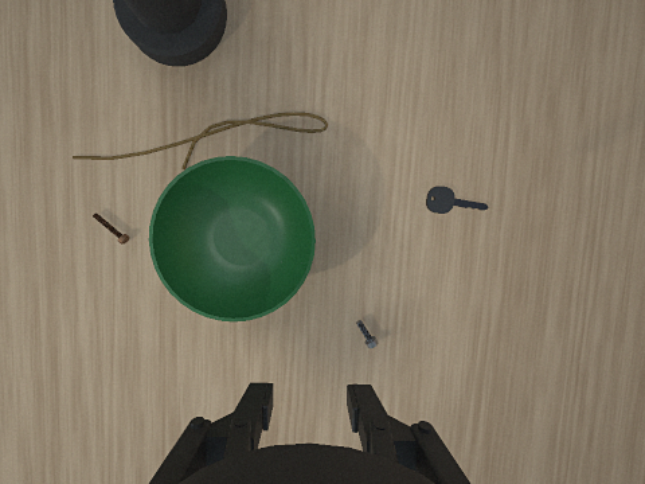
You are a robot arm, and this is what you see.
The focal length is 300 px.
Not the pixel distance, the real one: how far is the bolt at [370, 339] from the bowl at [231, 238] in inches? Leave out the unit.
6.3
Range to the bolt at [370, 339] in inches? Leave out the unit.
11.1
Depth reading at the bowl at [231, 238] in inches? Leave out the unit.
10.5
Estimate the distance between the camera and the key at [448, 200]. I need it in inches. Leave out the unit.
11.1
depth from camera for the spot at pixel [480, 71]
I need it in inches. Leave out the unit.
11.0
Give me the direct distance from the key at [448, 200] to the spot at pixel [276, 159]. I need it in inches. Leave out the unit.
6.4
